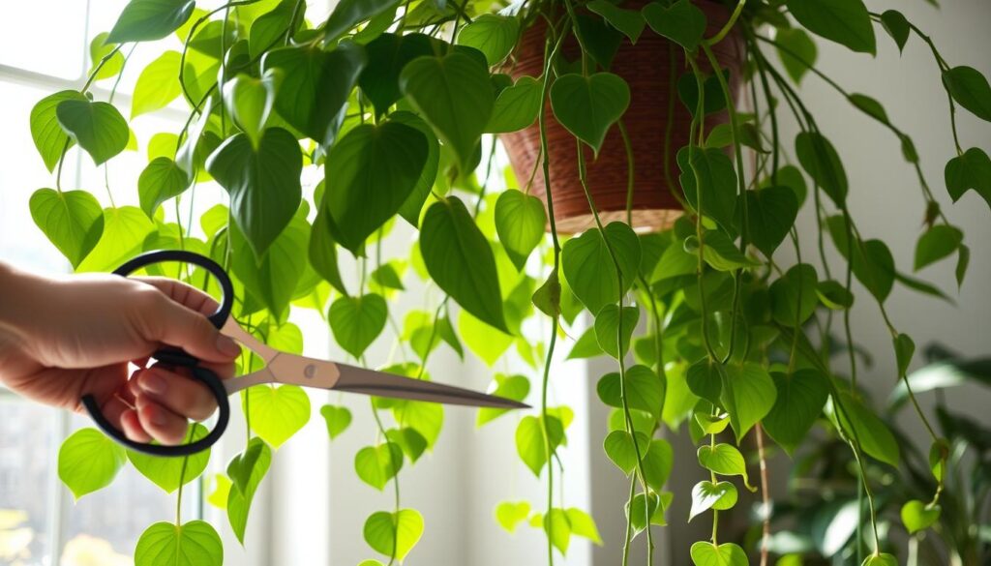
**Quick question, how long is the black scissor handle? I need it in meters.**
0.097m.

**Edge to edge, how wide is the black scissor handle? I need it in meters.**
0.066m.

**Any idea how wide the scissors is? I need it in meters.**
0.079m.

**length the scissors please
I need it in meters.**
0.209m.

